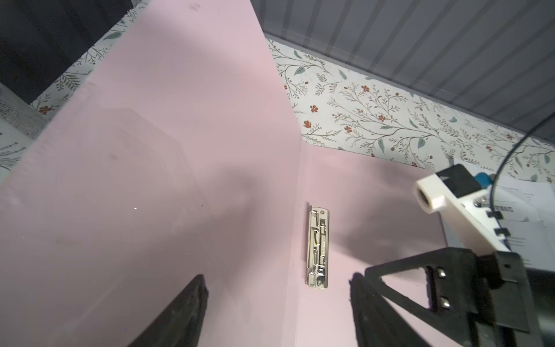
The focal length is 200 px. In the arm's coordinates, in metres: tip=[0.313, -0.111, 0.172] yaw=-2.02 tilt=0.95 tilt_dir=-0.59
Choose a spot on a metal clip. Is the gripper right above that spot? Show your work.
Metal clip: pixel (318, 218)
Going straight down, the gripper lands at: (250, 282)
Gap right in the image ≈ 0.094 m
Gap up in the image ≈ 0.076 m
Image right, in the arm's axes = (cos(yaw), sin(yaw)) = (cos(-2.02), sin(-2.02)) = (-0.434, -0.901)
Image up, in the arm's axes = (-sin(yaw), cos(yaw)) = (0.901, -0.434)
Move = gap right * image right + gap up * image up = 0.094 * (-0.434, -0.901) + 0.076 * (0.901, -0.434) = (0.028, -0.118) m
New position = tip + move = (0.313, -0.111) + (0.028, -0.118) = (0.341, -0.229) m
Length of the move = sqrt(0.028^2 + (-0.118)^2) = 0.121 m
Lined up (within 0.02 m)? 0.121 >= 0.02, so no
